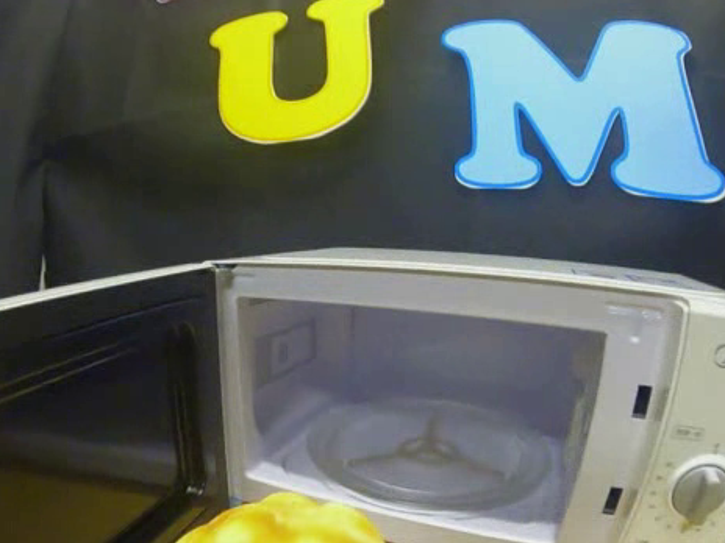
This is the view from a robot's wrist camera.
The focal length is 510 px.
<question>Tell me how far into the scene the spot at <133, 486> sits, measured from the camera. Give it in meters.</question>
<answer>The spot at <133, 486> sits about 0.268 m away.</answer>
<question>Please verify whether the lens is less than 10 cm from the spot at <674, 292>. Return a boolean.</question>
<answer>False</answer>
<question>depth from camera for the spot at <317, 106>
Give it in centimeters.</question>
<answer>The camera is 73.4 cm from the spot at <317, 106>.</answer>
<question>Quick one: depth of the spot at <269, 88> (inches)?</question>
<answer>About 30.2 in.</answer>
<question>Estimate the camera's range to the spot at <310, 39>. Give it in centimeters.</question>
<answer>It's roughly 74.0 cm from the lens.</answer>
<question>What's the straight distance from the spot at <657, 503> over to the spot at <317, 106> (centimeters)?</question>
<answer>Approximately 69.7 cm.</answer>
